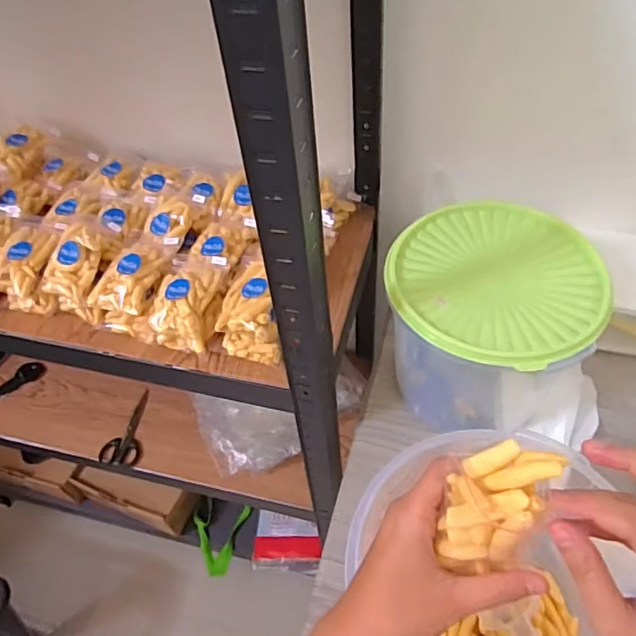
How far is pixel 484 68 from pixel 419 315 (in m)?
0.318

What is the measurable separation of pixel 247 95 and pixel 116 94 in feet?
2.190

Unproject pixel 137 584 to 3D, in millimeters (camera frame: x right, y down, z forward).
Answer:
(-455, 672, 1387)

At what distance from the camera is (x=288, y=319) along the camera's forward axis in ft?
1.588

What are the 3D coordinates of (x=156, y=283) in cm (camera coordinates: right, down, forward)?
(-18.5, -3.9, 63.0)

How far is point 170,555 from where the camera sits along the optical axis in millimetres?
1398

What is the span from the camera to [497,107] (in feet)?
2.121

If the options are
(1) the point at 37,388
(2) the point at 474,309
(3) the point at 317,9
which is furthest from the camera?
(1) the point at 37,388

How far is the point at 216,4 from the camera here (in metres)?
0.280

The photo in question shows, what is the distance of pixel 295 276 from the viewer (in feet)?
1.423

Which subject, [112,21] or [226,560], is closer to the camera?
[112,21]

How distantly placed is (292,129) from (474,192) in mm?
442

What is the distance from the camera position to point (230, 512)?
121.2cm

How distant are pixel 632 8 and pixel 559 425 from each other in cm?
43.4

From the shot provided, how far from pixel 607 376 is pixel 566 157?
0.265m

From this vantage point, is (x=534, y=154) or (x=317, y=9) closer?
(x=317, y=9)

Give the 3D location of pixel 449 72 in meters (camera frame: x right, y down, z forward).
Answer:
(0.151, -0.280, 0.629)

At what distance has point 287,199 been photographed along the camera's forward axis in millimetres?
373

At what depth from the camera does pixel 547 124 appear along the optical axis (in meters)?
0.639

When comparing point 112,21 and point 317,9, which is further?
point 112,21

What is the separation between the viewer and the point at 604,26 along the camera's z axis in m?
0.564

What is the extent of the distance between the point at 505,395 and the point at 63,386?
0.821 meters

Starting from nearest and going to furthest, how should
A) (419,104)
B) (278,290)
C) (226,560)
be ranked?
(278,290), (419,104), (226,560)
